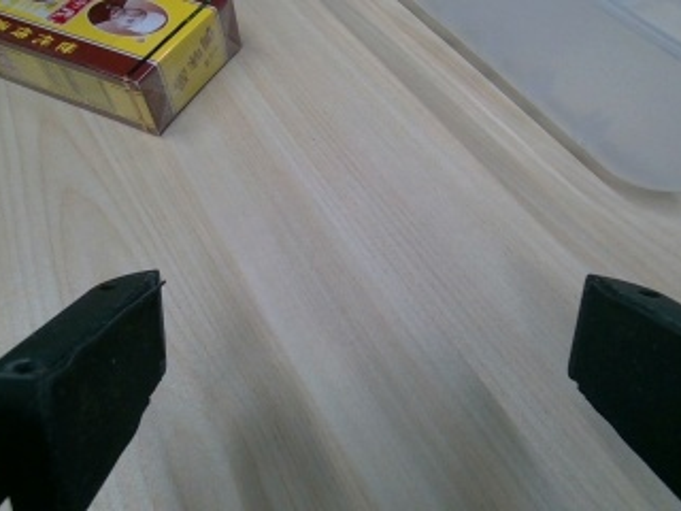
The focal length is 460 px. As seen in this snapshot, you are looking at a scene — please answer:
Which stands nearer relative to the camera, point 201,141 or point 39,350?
point 39,350

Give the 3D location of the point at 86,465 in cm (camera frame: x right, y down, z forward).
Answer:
(-3.6, 2.9, 6.3)

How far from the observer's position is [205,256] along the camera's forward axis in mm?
144

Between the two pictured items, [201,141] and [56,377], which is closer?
[56,377]

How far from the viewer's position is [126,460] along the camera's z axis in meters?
0.11

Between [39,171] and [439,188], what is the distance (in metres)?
0.14

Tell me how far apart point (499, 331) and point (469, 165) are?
0.06 meters

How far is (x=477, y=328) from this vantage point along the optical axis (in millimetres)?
132

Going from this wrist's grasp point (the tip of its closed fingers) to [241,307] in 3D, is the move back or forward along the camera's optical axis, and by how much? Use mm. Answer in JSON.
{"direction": "forward", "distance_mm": 22}

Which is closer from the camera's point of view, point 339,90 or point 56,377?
point 56,377

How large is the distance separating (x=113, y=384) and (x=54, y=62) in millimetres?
145

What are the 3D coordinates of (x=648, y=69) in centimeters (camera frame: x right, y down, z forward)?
(8.1, -4.9, 12.4)

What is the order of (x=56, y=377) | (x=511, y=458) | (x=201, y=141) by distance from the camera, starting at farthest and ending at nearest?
(x=201, y=141) > (x=511, y=458) > (x=56, y=377)

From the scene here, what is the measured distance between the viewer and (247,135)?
6.71 inches

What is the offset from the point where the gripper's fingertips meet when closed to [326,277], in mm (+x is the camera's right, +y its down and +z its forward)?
(-8, 0, 28)

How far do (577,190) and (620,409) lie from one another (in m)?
0.09

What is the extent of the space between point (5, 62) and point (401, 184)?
163 mm

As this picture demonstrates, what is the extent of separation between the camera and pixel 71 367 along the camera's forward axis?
5.9 centimetres

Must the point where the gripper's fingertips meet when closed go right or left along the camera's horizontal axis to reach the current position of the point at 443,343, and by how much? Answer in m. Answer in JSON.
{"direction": "right", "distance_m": 0.025}

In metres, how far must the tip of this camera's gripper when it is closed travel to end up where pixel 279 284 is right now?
0.04

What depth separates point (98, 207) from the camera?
6.06 inches

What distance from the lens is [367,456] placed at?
0.12m

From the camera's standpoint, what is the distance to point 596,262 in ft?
0.47

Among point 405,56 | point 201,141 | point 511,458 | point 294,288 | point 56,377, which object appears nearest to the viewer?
point 56,377

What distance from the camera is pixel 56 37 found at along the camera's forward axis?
16.2 centimetres

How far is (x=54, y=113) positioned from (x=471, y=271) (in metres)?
0.17

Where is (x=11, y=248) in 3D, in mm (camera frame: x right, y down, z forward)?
(-107, -2, 146)
